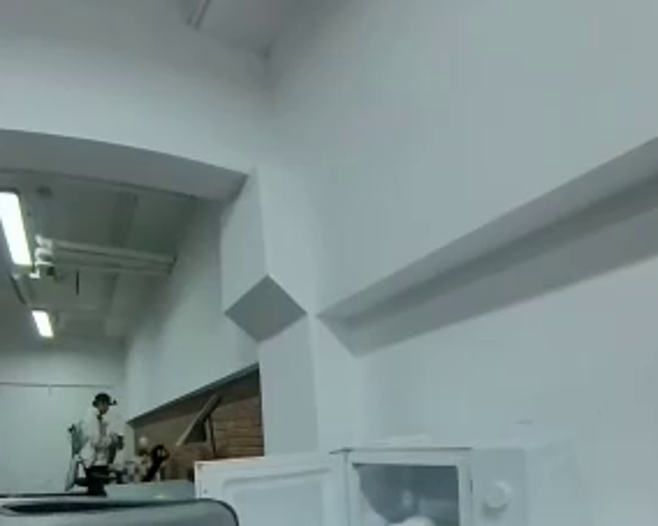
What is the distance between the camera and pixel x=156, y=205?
10.2 ft
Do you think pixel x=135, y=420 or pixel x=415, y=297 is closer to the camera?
Pixel x=415, y=297
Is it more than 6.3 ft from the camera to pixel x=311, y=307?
No
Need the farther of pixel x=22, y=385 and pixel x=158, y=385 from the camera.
Pixel x=22, y=385
